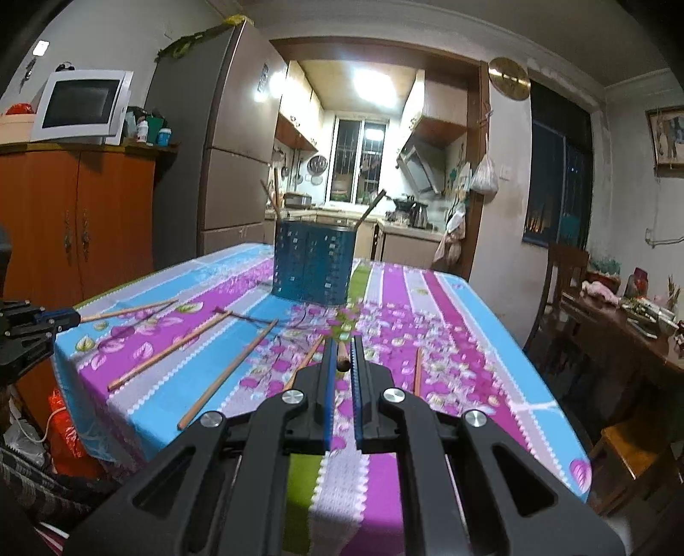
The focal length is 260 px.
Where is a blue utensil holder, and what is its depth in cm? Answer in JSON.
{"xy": [314, 255], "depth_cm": 44.7}
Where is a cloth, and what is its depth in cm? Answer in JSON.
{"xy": [343, 497], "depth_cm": 14.2}
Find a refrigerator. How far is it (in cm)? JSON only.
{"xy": [217, 95], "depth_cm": 80.6}
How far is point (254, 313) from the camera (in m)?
0.406
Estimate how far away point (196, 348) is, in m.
0.288
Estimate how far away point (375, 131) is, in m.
3.402
